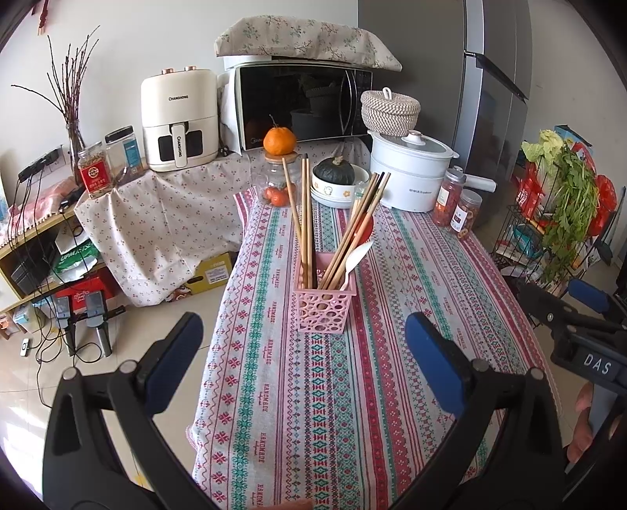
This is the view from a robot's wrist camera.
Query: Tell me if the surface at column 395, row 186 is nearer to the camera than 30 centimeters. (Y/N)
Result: N.
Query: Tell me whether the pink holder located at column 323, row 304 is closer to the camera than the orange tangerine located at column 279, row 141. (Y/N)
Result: Y.
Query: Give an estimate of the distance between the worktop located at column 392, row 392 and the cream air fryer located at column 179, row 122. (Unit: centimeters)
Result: 73.0
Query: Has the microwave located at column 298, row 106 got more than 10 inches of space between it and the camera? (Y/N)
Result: Y.
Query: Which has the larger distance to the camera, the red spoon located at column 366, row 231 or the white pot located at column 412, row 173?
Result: white pot
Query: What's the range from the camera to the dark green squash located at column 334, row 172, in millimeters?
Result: 558
